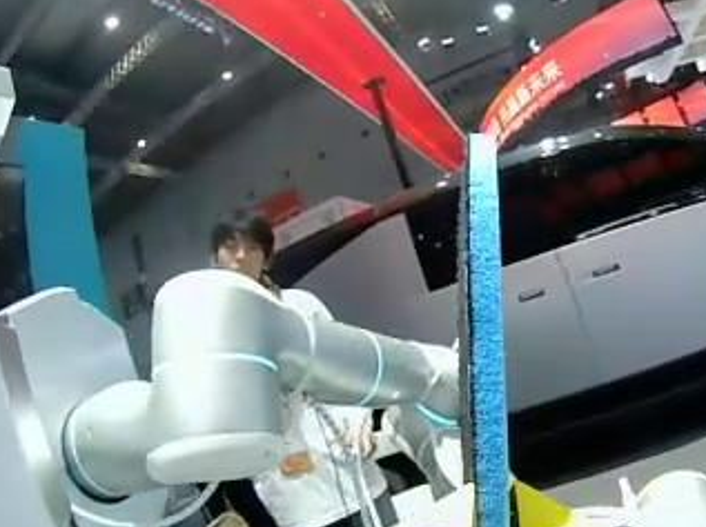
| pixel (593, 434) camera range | 7.3 feet |
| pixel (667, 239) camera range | 6.7 feet |
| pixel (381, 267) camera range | 9.2 feet |
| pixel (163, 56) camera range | 17.6 feet |
